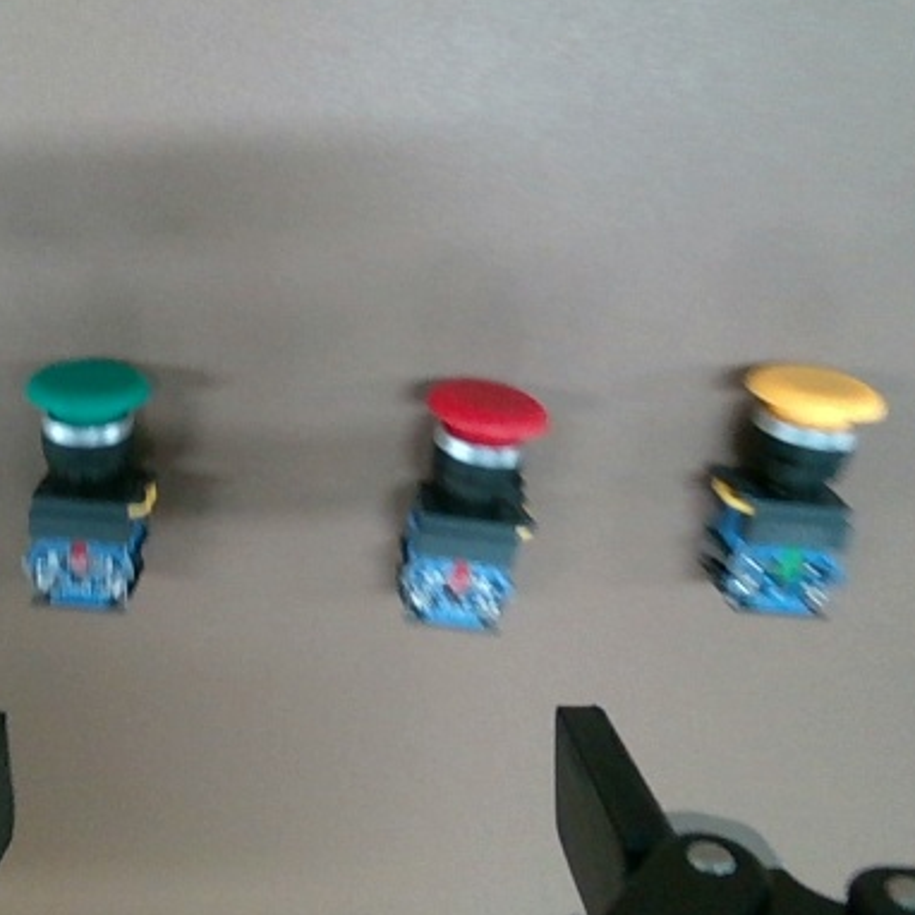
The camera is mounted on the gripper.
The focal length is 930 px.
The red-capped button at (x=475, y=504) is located 0.144 meters from the end effector's fingertips.
